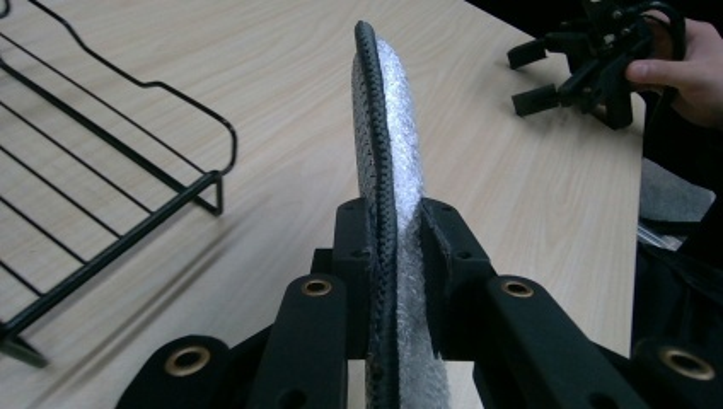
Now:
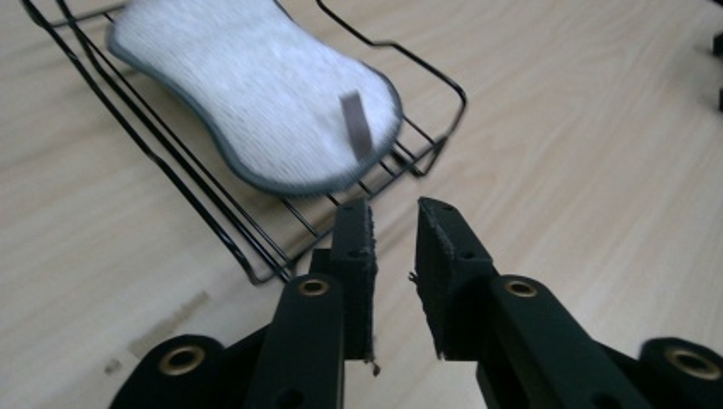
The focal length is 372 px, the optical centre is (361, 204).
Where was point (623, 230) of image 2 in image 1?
hidden
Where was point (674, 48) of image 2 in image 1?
[479, 65]
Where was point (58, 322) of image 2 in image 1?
out of view
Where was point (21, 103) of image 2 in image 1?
out of view
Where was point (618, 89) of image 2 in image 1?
[429, 104]
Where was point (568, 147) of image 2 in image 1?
hidden
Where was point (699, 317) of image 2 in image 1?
hidden
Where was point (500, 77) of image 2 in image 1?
[314, 104]
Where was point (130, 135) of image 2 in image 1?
out of view
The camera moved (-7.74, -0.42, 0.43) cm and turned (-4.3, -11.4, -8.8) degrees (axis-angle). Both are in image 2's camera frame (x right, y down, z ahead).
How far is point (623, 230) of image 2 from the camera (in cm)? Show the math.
In image 1: hidden, so can't triangulate
Depth by eye ≈ 24.7 cm
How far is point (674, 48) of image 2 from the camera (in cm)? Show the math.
In image 1: (479, 65)
Lens distortion: small
With the camera's turn undone = (479, 65) rotated by (4.3, 11.4, 8.8) degrees = (598, 45)
Disparity in x = 598 − 674 = -76 px
Pixels from centre = 598 − 361 = 237 px
Depth = (focal length × move right − pixels from centre × move ahead) ÷ disparity = (372 × (-7.74) − 237 × 0.43) ÷ (-76) = (-2879.28 − 101.91) ÷ (-76) = -2981.19 ÷ (-76) = 39.2 cm
